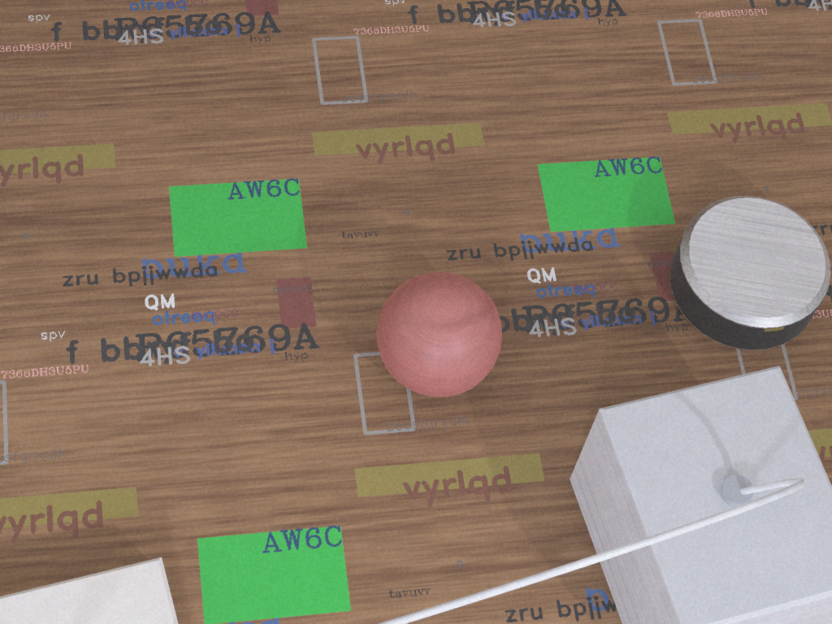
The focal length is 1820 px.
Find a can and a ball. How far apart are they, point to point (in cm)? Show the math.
Can: at (749, 272), depth ≈ 100.2 cm
Ball: at (439, 334), depth ≈ 93.4 cm
Difference in the image plane ≈ 17.5 cm
Depth difference = 100.2 − 93.4 = 6.8 cm
Total distance = √(difference in the image plane² + depth difference²) = √(17.5² + 6.8²) = 18.8 cm
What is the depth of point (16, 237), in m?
1.009
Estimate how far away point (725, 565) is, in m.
0.857
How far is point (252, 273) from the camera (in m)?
1.013
